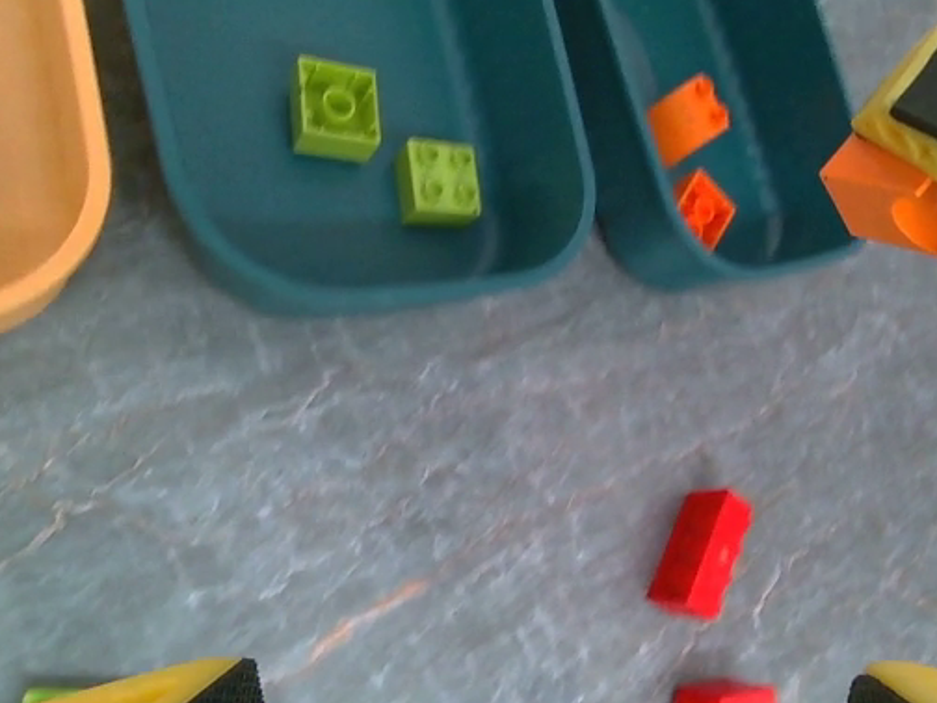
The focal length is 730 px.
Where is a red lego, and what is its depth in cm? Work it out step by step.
Pixel: (692, 579)
Edge pixels: (681, 612), (722, 492)
Size in pixels = √((722 − 681)² + (612 − 492)²) = 127 px
Physical size ≈ 6.4 cm
Depth = focal length × physical size ÷ size in pixels = 730 × 6.4 ÷ 127 = 36.8 cm
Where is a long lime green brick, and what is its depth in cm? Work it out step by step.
Pixel: (337, 106)
Edge pixels: (330, 156), (344, 66)
Size in pixels = √((344 − 330)² + (156 − 66)²) = 91 px
Physical size ≈ 3.7 cm
Depth = focal length × physical size ÷ size in pixels = 730 × 3.7 ÷ 91 = 29.7 cm
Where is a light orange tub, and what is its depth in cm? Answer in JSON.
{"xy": [36, 170], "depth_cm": 25.6}
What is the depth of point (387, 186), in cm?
32.8
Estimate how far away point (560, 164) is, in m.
0.318
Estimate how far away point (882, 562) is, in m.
0.470
